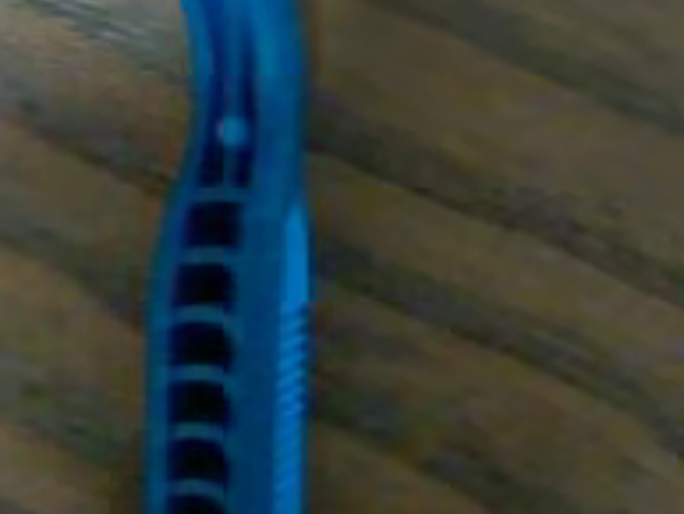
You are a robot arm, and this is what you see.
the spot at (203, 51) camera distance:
3.6 inches.
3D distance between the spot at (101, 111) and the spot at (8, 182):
0.4 inches.
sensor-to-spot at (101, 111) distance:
3.7 inches.
